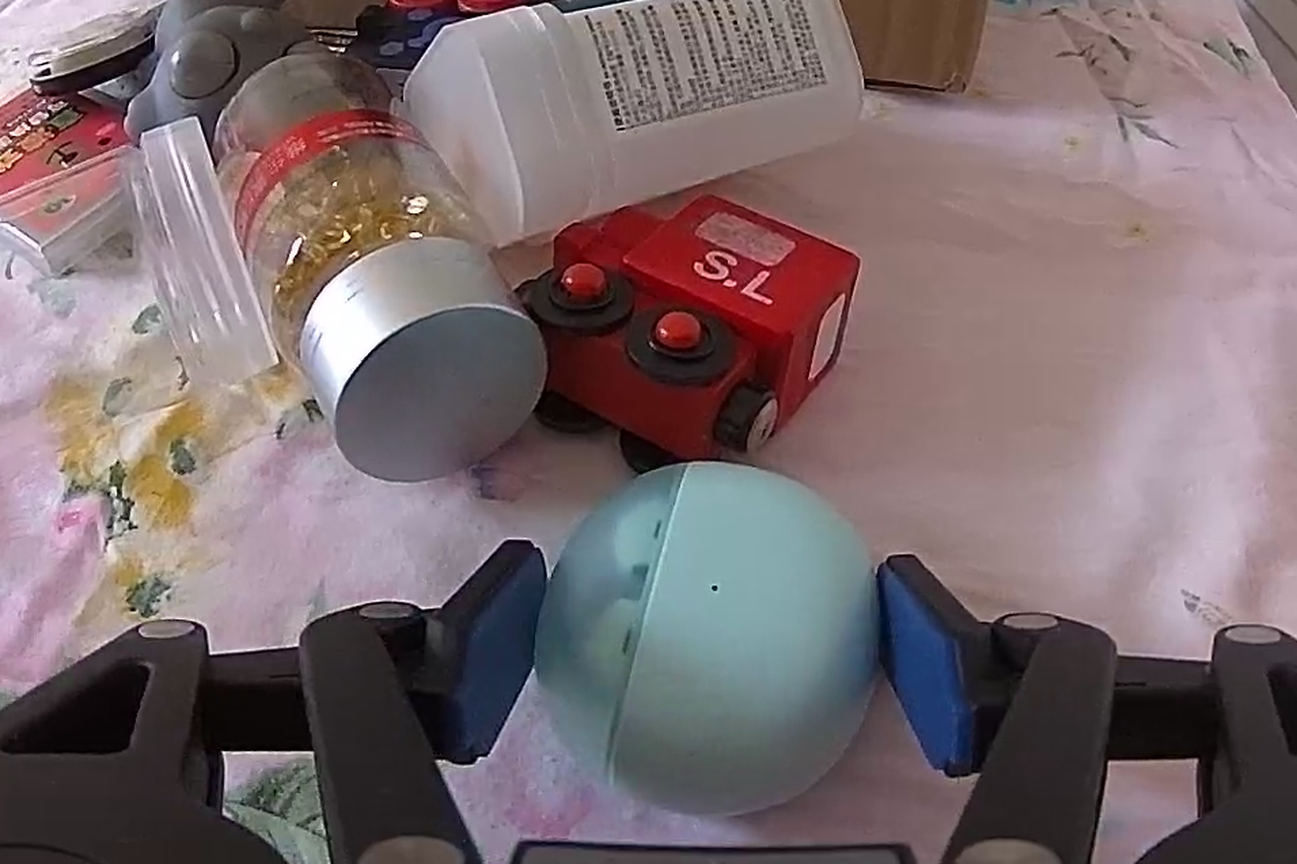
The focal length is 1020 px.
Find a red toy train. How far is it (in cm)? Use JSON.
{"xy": [705, 314], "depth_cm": 17.5}
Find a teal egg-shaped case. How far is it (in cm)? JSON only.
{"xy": [705, 647], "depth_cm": 11.7}
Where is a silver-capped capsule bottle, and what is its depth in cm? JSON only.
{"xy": [366, 246], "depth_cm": 16.5}
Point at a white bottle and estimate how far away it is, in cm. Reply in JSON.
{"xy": [637, 86], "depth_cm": 18.4}
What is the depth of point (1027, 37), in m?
0.313
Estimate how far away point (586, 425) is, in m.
0.188
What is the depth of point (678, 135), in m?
0.189
